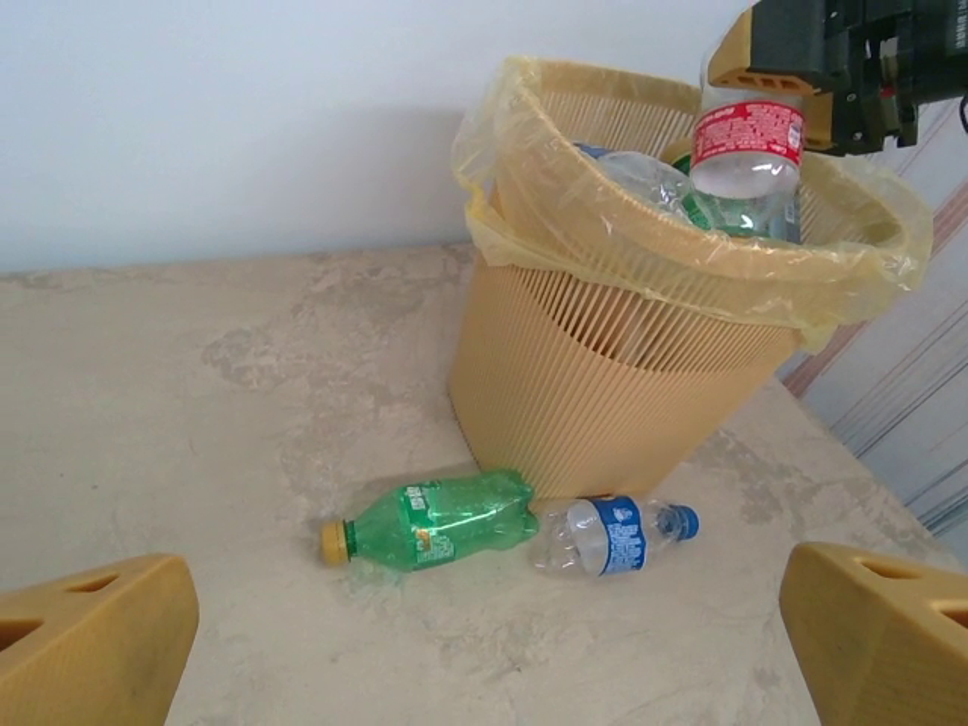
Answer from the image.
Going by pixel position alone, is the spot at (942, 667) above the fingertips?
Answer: nope
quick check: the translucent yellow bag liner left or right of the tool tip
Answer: right
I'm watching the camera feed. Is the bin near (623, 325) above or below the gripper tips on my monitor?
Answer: above
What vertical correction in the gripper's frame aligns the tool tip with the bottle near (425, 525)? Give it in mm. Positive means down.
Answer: 219
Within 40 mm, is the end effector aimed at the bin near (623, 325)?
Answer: nope
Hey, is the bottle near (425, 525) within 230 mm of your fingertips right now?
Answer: nope
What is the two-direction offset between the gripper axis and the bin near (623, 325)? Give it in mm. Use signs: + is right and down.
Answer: [84, 64]
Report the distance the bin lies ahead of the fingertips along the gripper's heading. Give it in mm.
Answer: 256
